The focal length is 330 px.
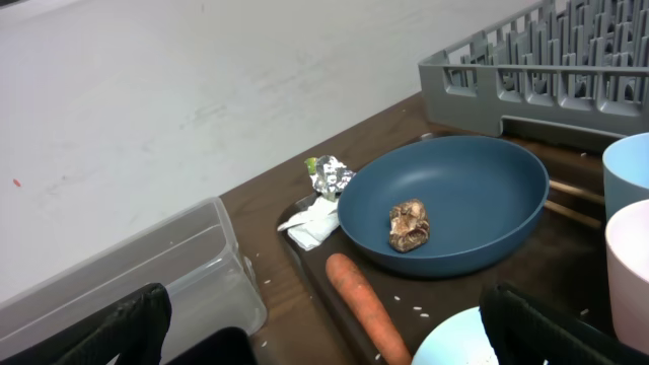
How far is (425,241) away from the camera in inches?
12.87

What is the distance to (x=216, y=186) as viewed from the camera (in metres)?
0.604

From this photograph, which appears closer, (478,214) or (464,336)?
(464,336)

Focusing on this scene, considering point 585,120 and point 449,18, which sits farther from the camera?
point 449,18

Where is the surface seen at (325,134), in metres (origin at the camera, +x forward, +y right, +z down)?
(0.662, -0.003, -0.097)

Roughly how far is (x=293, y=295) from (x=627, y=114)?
37.3 cm

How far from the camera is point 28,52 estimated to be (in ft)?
1.452

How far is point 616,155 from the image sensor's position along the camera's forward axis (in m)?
0.235

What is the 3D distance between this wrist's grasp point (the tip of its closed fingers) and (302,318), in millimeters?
236

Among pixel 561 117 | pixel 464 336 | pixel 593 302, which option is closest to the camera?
pixel 464 336

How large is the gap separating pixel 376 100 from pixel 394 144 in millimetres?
173

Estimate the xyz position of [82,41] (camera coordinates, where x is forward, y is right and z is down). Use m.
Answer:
(0.462, -0.346, -0.201)

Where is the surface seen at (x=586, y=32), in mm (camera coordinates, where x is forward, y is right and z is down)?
(579, 462, -267)

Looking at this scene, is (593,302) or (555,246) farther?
(555,246)

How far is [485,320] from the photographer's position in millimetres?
96

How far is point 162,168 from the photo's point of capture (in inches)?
21.95

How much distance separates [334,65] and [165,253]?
443mm

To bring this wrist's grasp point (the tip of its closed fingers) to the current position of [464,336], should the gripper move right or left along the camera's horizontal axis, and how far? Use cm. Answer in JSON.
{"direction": "right", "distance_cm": 8.7}

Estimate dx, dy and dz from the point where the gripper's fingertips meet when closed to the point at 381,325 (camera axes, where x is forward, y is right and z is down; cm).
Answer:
(16.0, 4.4, 7.7)

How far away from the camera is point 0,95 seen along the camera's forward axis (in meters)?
0.445

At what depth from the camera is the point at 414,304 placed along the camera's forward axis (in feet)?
0.919

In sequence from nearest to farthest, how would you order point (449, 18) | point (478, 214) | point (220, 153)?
point (478, 214) < point (220, 153) < point (449, 18)

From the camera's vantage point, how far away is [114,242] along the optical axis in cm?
56.1

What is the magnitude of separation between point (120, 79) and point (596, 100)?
61.6 centimetres

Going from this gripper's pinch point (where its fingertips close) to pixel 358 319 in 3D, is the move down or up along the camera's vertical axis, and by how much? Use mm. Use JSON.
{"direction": "down", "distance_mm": 79}

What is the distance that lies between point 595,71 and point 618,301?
0.247m

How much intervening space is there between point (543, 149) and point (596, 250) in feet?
0.583
